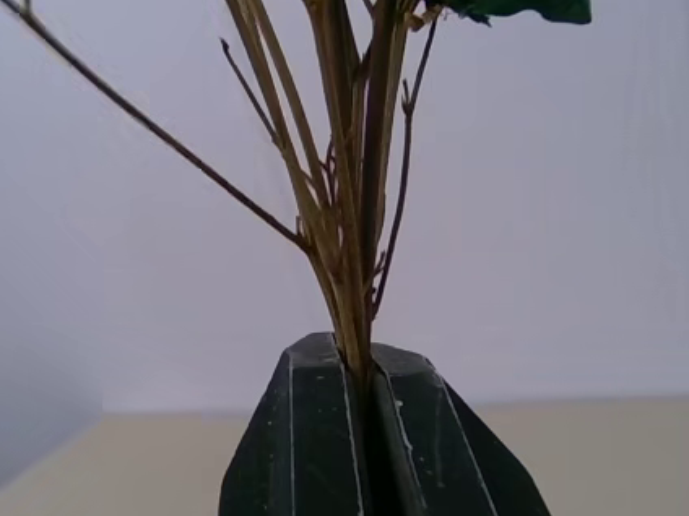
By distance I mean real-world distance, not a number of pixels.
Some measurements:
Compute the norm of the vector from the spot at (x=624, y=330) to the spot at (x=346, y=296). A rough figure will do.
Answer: 56 cm
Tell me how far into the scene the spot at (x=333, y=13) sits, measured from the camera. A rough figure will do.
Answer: 9 cm
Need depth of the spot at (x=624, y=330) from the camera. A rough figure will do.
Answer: 58 cm
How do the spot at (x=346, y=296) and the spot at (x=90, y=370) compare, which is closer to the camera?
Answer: The spot at (x=346, y=296)
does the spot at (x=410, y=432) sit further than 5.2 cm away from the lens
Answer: Yes
